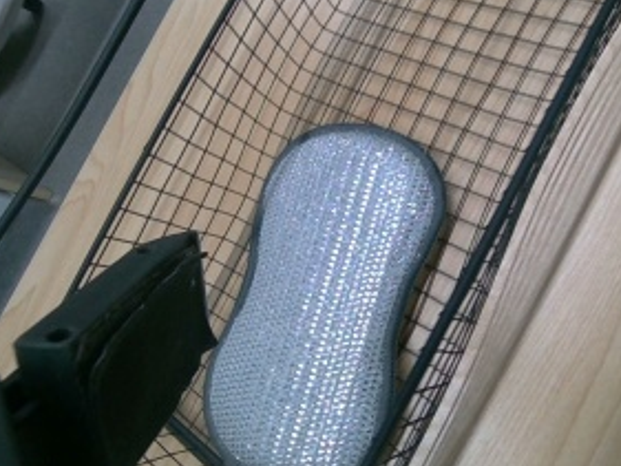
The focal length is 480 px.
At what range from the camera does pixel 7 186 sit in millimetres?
1246

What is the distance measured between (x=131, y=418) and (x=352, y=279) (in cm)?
15.4

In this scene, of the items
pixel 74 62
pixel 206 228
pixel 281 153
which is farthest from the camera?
pixel 74 62

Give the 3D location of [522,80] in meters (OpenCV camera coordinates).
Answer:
(0.100, -0.072, 0.215)

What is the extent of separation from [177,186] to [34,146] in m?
1.345

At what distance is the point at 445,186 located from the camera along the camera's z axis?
214 mm

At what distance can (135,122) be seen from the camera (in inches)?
13.51

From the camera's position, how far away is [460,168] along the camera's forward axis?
0.223m

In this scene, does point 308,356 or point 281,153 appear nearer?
point 308,356

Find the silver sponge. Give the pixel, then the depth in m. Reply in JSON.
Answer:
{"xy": [328, 312], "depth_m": 0.220}

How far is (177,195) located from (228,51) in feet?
0.319

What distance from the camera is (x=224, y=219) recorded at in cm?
28.8

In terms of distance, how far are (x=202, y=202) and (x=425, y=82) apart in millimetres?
148

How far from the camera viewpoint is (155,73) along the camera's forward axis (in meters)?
0.344

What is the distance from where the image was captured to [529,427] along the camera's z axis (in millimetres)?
187

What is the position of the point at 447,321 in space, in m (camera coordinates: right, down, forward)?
(0.038, 0.025, 0.130)

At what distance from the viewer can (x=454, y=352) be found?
0.664ft

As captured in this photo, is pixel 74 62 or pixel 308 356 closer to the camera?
pixel 308 356

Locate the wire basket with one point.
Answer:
[518,191]
